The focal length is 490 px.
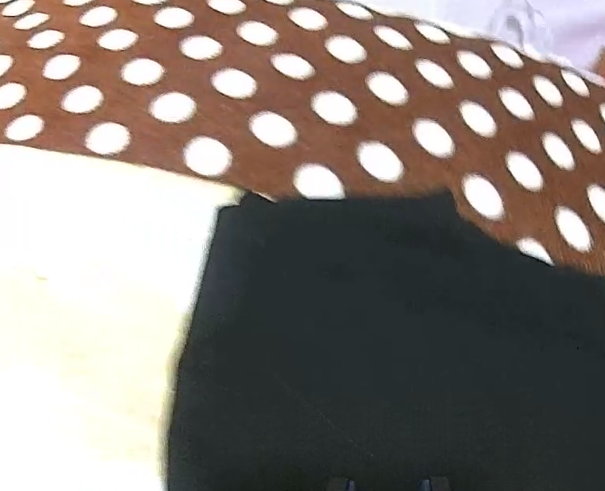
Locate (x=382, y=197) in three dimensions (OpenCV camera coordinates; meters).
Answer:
(0.040, -0.025, 0.248)

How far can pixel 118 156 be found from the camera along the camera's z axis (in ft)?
0.896

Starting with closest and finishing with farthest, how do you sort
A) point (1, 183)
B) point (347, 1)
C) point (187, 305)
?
point (187, 305), point (1, 183), point (347, 1)

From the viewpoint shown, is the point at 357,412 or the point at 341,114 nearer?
the point at 357,412

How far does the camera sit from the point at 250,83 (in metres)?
0.311

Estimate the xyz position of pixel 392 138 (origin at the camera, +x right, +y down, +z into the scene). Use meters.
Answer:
(0.053, -0.067, 0.297)

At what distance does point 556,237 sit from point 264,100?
0.651 feet

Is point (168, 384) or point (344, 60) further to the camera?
point (344, 60)

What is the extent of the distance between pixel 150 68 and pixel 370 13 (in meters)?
0.180

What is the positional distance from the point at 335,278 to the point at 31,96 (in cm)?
25.8

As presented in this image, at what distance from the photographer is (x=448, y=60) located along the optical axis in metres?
0.350

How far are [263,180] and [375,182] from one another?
0.204 feet

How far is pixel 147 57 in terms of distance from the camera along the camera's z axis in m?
0.319

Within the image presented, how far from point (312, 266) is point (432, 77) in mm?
200

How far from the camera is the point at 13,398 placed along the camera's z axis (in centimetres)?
18.1

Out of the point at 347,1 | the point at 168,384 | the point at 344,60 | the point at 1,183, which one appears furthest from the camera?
the point at 347,1

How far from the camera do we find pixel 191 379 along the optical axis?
182 mm

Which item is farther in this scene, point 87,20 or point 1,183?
point 87,20

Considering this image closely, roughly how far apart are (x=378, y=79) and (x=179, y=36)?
14.7 cm

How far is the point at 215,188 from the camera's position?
0.265 m

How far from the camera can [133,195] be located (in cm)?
25.7

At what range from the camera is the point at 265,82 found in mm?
312

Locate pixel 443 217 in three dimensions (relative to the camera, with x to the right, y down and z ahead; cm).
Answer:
(7.1, -1.6, 24.4)
